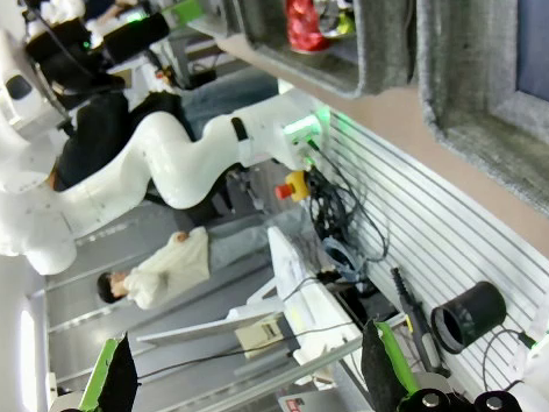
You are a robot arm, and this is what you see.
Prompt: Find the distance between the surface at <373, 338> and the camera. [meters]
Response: Around 0.126m.

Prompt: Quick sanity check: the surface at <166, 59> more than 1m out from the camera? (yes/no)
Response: Yes.

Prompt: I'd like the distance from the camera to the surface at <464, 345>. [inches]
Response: Around 22.5in.

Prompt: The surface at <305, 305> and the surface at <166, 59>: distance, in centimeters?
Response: Around 170.6cm.

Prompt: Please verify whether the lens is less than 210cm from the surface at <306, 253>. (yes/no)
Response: Yes.

